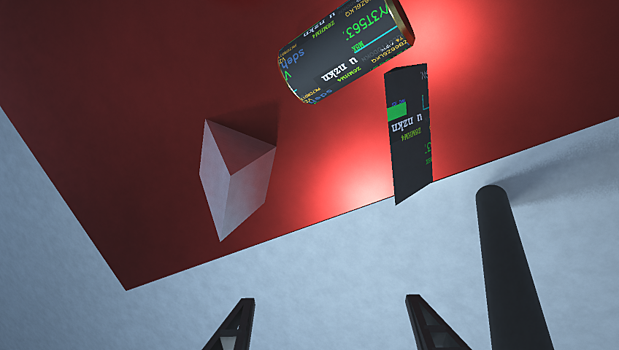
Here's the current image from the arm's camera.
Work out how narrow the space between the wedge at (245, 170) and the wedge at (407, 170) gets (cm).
15.5
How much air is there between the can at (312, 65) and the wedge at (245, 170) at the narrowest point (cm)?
8.7
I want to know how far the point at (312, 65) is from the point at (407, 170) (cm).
14.1
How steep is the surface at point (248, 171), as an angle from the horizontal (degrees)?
90
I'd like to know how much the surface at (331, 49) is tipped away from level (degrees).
1
